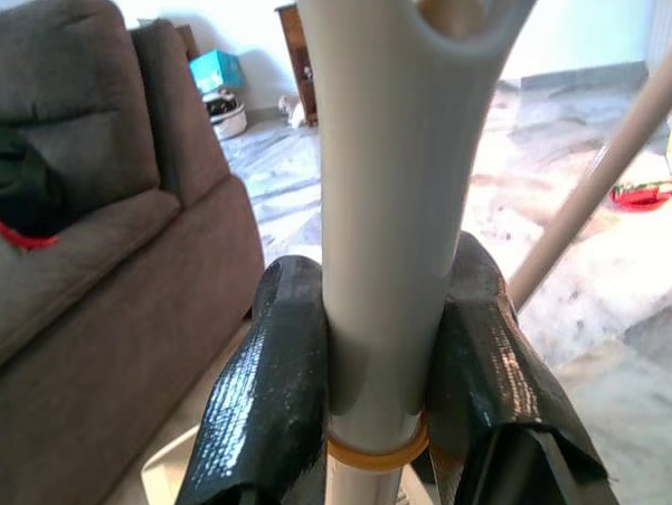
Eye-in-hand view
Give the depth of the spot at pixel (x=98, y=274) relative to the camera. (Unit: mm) 809 millimetres
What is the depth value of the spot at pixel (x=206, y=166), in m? 1.029 metres
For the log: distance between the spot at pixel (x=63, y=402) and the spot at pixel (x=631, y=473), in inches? 38.8 inches
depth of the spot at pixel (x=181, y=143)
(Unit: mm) 969 millimetres
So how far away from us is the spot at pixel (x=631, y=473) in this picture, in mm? 760 millimetres
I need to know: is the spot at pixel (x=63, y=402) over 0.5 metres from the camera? yep
